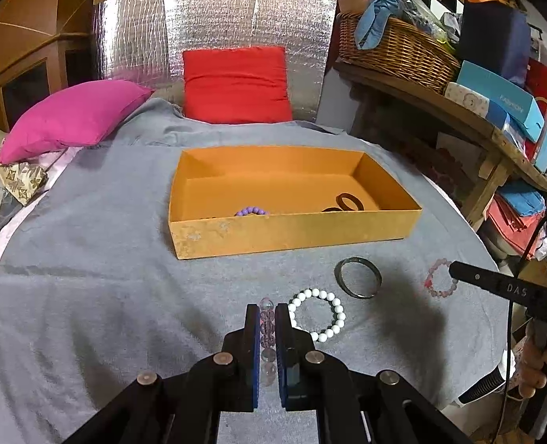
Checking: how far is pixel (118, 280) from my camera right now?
About 250 millimeters.

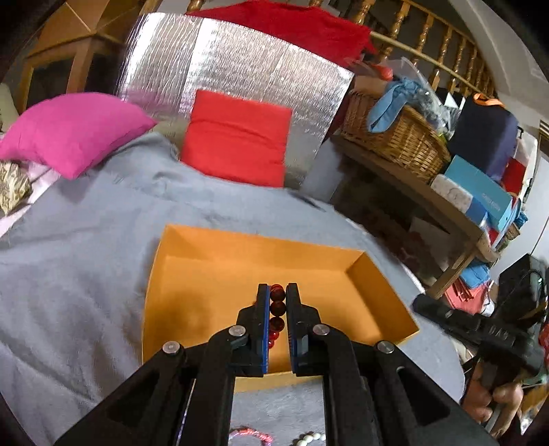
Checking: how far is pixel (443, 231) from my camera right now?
About 661 millimeters.

